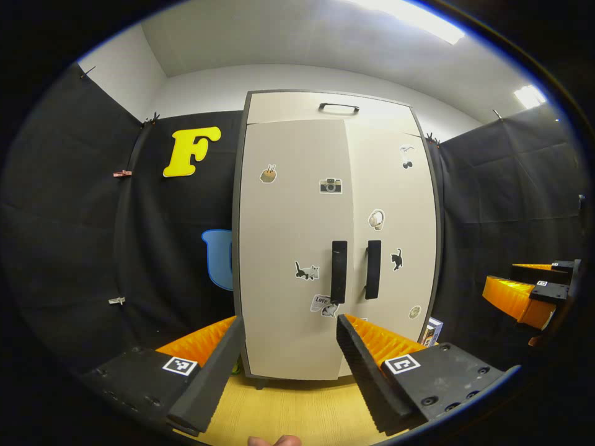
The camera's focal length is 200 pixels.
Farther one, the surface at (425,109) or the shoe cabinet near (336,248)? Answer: The surface at (425,109)
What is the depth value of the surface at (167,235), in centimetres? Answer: Approx. 79.6 centimetres
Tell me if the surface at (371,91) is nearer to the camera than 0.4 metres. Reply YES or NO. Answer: NO
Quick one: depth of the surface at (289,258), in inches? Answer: Approx. 16.8 inches
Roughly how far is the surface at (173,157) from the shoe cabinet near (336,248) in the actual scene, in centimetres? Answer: Approx. 94.8 centimetres
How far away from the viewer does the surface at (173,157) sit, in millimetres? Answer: Approx. 832 millimetres
